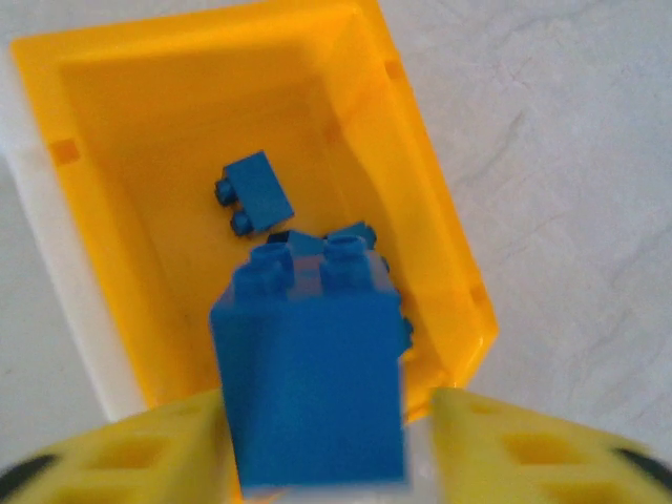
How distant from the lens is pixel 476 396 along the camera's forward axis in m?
0.083

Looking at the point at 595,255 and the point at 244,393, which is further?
the point at 595,255

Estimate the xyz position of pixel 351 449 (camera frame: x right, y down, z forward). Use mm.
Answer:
(4, 39, 82)

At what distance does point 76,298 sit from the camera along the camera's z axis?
11.6 centimetres

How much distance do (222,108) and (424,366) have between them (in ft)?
0.494

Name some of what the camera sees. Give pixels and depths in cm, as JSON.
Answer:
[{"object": "yellow-orange bin", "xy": [441, 210], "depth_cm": 15.1}, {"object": "blurred blue brick", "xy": [310, 358], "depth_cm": 7.8}]

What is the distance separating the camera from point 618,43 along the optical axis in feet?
0.942

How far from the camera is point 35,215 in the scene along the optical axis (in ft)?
0.377

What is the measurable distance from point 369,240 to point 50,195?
0.124m

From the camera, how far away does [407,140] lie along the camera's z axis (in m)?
0.150

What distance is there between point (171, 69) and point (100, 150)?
37 mm

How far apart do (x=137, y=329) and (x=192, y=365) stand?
2.49 inches

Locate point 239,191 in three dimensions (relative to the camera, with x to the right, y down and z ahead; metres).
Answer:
(-0.038, -0.026, 0.174)

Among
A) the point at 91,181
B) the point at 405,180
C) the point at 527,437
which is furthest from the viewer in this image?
the point at 405,180

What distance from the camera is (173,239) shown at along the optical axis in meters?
0.193

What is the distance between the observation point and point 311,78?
0.627 ft

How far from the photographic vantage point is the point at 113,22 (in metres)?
0.197
